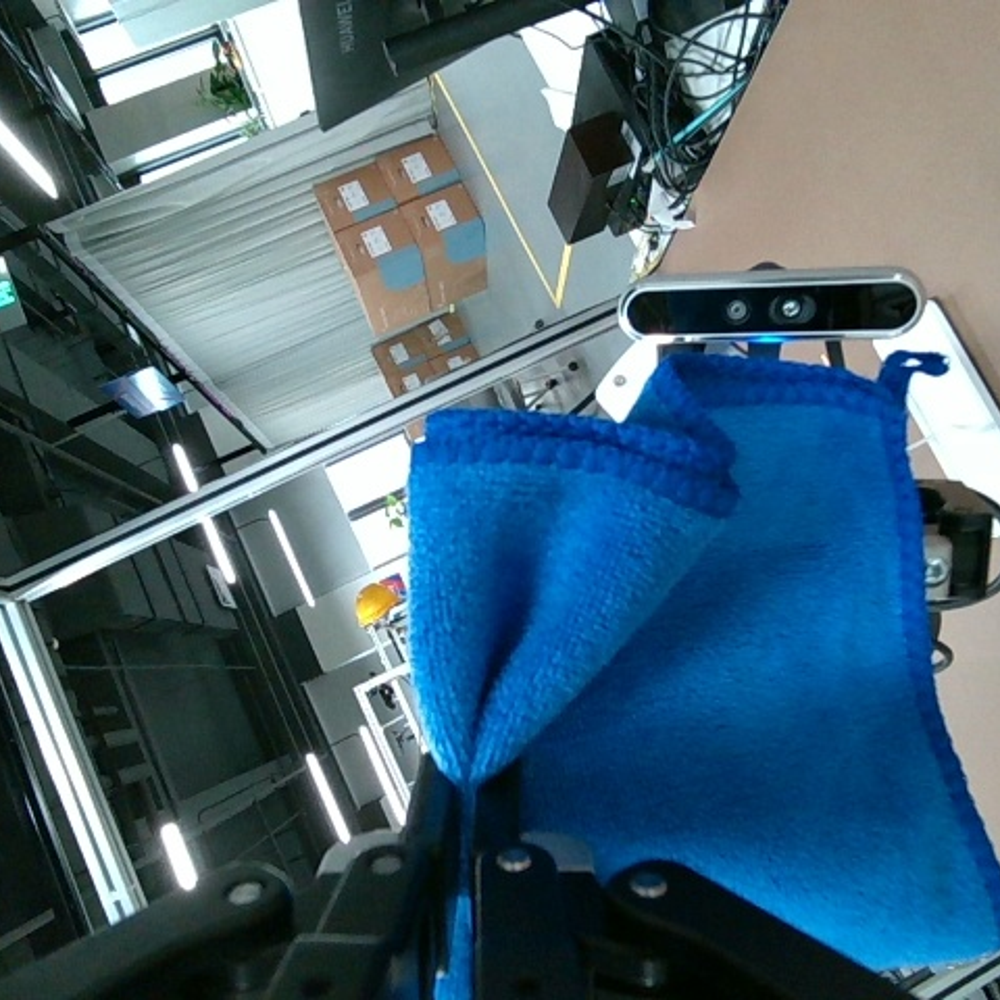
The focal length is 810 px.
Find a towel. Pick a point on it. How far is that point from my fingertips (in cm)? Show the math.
Where the fingertips would meet: pixel (471, 796), depth ≈ 16.4 cm
Towel: pixel (728, 665), depth ≈ 16.3 cm
Ahead = object depth - fingertip depth = 16.3 - 16.4 = -0.1 cm
Right of the fingertips ≈ 5.2 cm
Down from the fingertips ≈ -2.7 cm
Distance = √(ahead² + right² + down²) = √((-0.1)² + 5.2² + (-2.7)²) = 5.9 cm
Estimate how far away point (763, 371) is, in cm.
17.6
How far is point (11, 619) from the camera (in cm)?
121.0
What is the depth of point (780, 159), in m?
0.88
